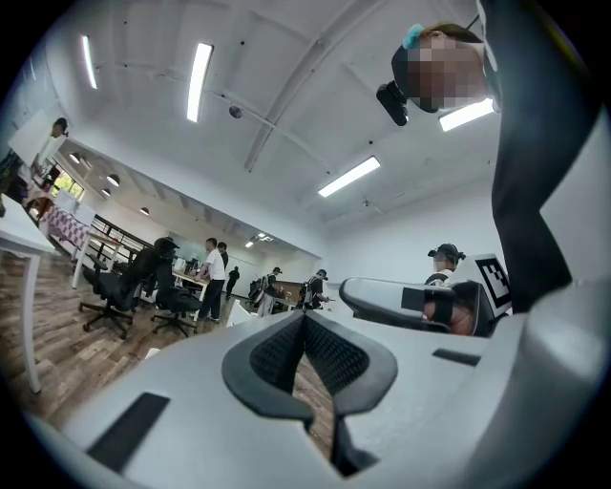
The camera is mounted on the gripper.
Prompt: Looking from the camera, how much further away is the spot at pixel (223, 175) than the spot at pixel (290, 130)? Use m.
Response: 0.64

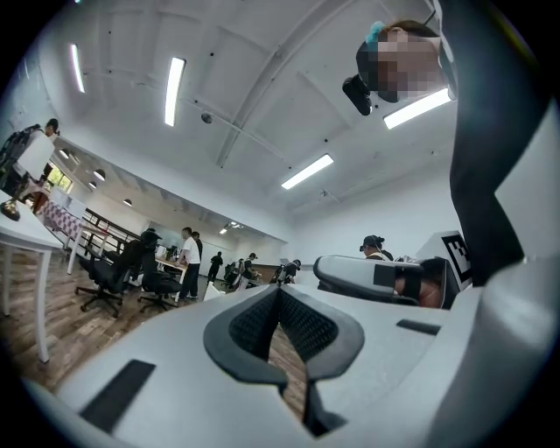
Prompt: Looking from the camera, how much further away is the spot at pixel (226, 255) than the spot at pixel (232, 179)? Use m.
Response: 2.87

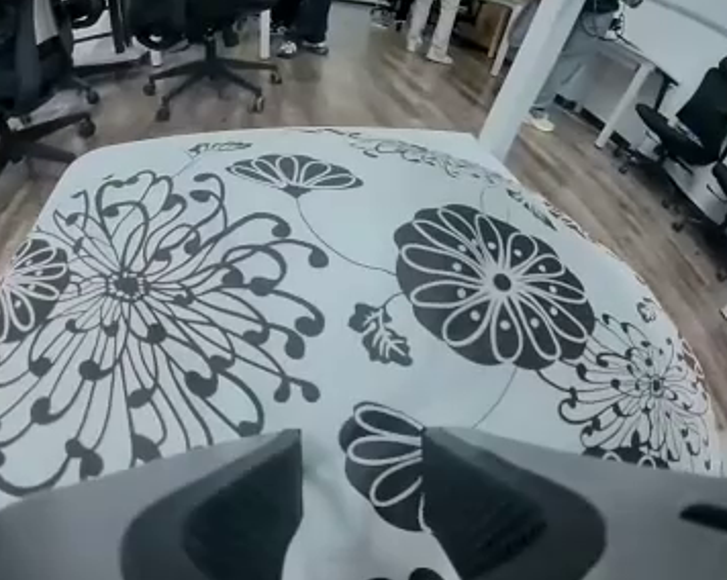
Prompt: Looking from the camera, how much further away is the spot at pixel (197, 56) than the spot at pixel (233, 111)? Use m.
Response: 0.42

